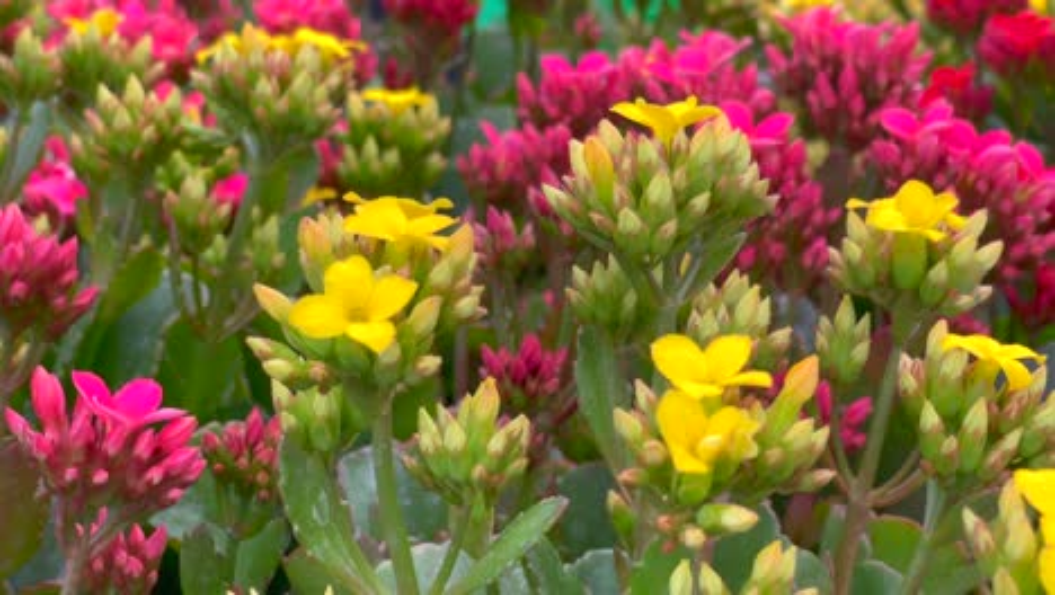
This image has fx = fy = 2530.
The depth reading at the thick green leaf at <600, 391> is 32.2 cm.
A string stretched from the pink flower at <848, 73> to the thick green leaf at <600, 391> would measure 12.1 cm.
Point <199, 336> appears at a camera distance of 39.5 cm.
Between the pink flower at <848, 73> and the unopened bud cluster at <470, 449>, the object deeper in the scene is the pink flower.
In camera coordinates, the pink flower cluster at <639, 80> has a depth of 41.8 cm.
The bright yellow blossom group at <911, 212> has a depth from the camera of 31.8 cm.
